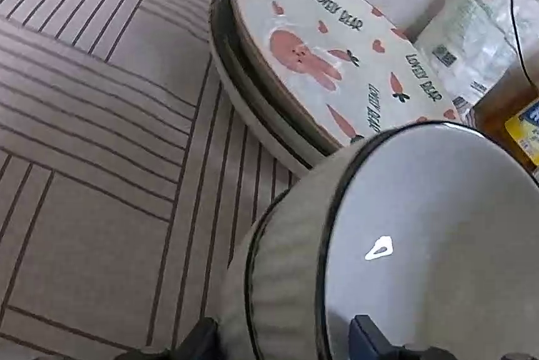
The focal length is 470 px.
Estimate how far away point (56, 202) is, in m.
0.17
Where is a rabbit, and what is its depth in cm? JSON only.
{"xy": [307, 54], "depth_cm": 29.4}
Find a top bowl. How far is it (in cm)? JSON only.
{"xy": [451, 260], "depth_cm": 18.2}
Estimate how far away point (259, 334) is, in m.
0.12
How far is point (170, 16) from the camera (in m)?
0.27
